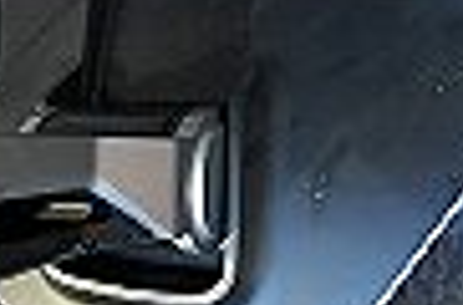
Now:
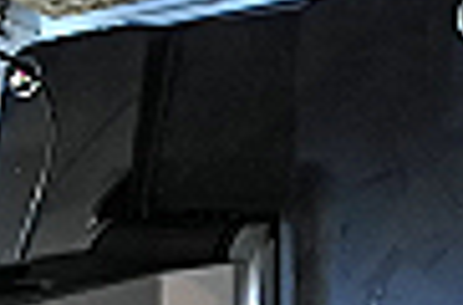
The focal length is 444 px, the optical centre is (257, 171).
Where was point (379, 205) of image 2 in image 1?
[330, 96]
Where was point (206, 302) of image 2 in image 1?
[146, 172]
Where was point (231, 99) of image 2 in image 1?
out of view
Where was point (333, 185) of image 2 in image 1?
[286, 76]
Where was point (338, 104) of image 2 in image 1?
out of view
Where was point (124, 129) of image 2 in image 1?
[74, 18]
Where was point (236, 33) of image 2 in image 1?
out of view
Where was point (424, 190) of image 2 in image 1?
[376, 81]
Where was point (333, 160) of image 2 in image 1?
[288, 50]
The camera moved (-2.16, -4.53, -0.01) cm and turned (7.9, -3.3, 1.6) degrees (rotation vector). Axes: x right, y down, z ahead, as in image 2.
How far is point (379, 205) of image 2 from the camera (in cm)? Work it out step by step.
Match in image 1: (330, 96)
Lens distortion: small
With the camera's turn undone = (330, 96) rotated by (-7.9, 3.3, -1.6) degrees = (354, 155)
Disparity in y = 155 − 205 = -50 px
Pixels from centre = 155 − 171 = -16 px
Depth = (focal length × move down − pixels from centre × move ahead) / disparity = (444 × (-4.53) − (-16) × (-0.01)) / (-50) = (-2011.32 − 0.16) / (-50) = -2011.48 / (-50) = 40.2 cm
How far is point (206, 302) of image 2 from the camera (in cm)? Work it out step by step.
Match in image 1: (146, 172)
Lens distortion: small
With the camera's turn undone = (146, 172) rotated by (-7.9, 3.3, -1.6) degrees = (173, 236)
Disparity in y = 236 − 302 = -66 px
Pixels from centre = 236 − 171 = 65 px
Depth = (focal length × move down − pixels from centre × move ahead) / disparity = (444 × (-4.53) − 65 × (-0.01)) / (-66) = (-2011.32 − (-0.65)) / (-66) = -2010.67 / (-66) = 30.5 cm
